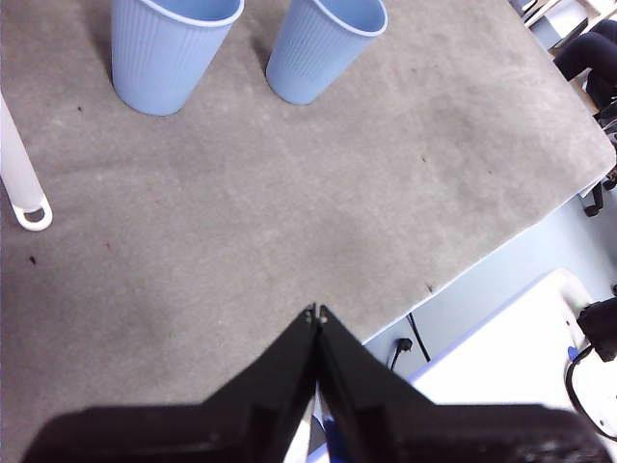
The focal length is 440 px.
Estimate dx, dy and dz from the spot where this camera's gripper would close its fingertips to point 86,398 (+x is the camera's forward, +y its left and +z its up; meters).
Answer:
(0.114, 0.128, -0.067)

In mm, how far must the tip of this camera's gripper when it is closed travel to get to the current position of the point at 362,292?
246

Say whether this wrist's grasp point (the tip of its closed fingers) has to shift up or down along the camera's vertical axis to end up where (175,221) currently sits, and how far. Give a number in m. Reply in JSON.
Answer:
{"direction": "up", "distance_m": 0.035}

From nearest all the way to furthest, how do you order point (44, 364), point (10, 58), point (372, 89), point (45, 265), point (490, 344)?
point (44, 364), point (45, 265), point (10, 58), point (490, 344), point (372, 89)

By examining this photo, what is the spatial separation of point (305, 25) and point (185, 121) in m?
0.124

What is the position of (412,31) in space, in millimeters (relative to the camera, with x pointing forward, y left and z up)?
(615, -135, 281)

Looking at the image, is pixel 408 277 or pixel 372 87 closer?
pixel 408 277

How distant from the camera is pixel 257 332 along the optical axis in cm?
31.3

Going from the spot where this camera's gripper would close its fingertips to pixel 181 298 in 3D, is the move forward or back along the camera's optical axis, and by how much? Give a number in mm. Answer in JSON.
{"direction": "forward", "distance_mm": 163}

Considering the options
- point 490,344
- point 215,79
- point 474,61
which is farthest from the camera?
point 474,61

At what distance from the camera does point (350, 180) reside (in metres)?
0.427

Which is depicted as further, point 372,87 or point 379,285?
point 372,87

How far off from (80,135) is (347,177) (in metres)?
0.229

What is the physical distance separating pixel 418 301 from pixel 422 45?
1.275ft

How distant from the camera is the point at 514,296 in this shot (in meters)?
0.506

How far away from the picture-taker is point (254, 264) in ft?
1.097

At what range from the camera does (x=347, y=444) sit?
82 mm

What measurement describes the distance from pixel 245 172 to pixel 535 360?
0.355 m

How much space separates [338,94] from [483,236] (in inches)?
8.88

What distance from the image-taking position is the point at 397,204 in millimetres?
445

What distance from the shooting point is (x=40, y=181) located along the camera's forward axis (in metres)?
0.285

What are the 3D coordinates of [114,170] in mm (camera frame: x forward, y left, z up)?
(312, 143, 44)

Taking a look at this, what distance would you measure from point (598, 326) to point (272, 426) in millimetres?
551

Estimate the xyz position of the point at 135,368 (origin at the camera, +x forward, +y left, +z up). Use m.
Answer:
(0.265, 0.108, -0.082)

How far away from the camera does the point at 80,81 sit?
0.331 meters

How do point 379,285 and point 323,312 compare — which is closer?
point 323,312

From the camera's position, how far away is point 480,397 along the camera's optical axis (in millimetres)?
400
